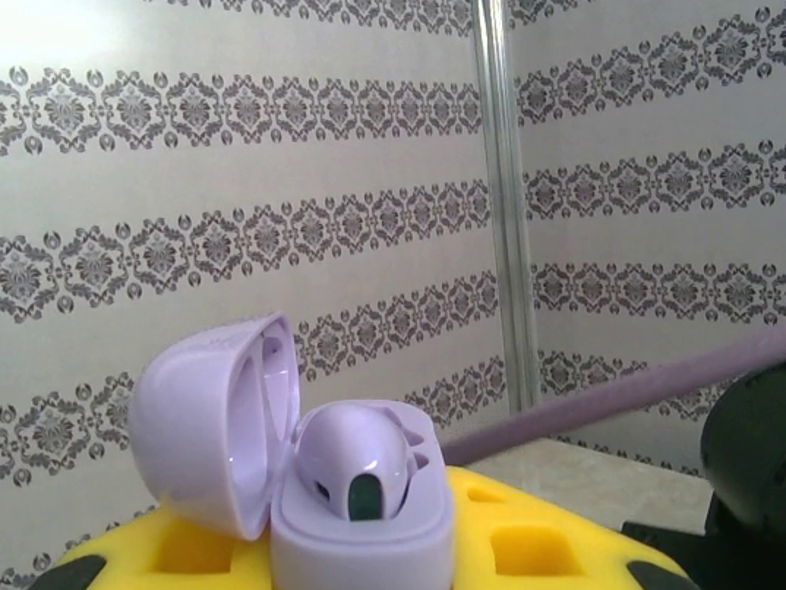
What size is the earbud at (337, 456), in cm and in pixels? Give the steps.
Real size ≈ 1.4 cm
Endpoints: (297, 443), (409, 480)
Size in pixels = √((409 − 297)² + (480 − 443)²) = 118 px
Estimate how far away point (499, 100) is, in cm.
82.1
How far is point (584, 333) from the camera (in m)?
0.814
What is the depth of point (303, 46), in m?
0.640
